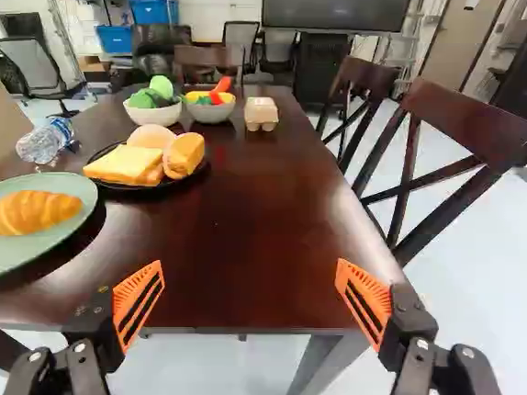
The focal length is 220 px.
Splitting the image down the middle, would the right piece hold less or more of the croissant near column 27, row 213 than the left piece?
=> less
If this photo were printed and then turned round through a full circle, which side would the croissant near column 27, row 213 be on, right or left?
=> left
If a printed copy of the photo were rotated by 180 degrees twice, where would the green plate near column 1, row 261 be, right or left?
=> left
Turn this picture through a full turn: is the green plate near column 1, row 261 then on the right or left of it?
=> left
